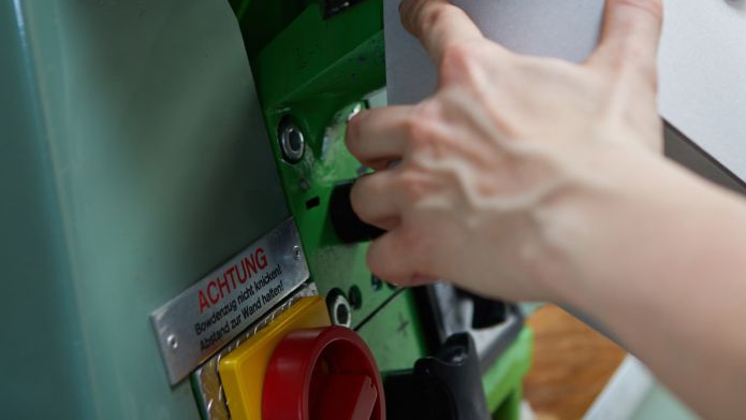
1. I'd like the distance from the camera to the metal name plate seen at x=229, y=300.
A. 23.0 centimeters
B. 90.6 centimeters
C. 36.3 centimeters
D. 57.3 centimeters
B
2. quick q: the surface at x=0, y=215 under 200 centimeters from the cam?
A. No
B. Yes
B
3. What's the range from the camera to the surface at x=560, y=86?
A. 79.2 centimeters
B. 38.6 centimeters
A
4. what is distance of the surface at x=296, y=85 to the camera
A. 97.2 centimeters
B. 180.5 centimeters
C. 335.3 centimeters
A
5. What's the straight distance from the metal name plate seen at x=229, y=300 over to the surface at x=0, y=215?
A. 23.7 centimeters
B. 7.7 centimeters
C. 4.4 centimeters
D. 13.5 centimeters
D
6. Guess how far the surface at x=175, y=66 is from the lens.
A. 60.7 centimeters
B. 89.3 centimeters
B
